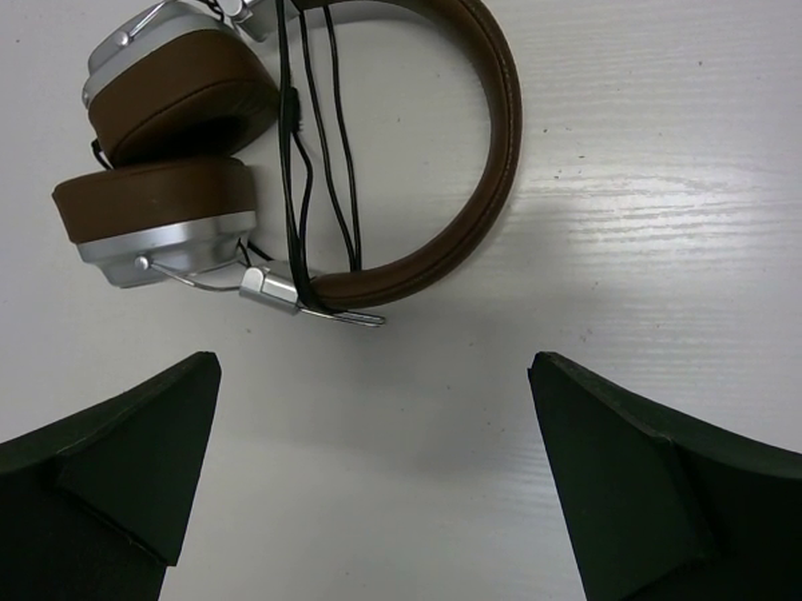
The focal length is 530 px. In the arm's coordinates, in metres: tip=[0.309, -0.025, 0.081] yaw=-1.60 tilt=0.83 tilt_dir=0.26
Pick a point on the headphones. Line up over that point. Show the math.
Headphones: at (179, 94)
Going straight down, the gripper lands at: (438, 319)
Gap right in the picture ~ -0.082 m
Gap up in the picture ~ 0.090 m
Picture right, in the arm's axes = (cos(yaw), sin(yaw)) = (cos(-1.60), sin(-1.60)) = (-0.029, -1.000)
Picture up, in the arm's axes = (-sin(yaw), cos(yaw)) = (1.000, -0.029)
Move = gap right * picture right + gap up * picture up = -0.082 * (-0.029, -1.000) + 0.090 * (1.000, -0.029) = (0.092, 0.079) m
Target = tip + move = (0.309, -0.025) + (0.092, 0.079) = (0.401, 0.054) m
Distance to move = sqrt(0.092**2 + 0.079**2) = 0.121 m
Lined up to begin with (within 0.02 m)? 0.121 >= 0.02, so no
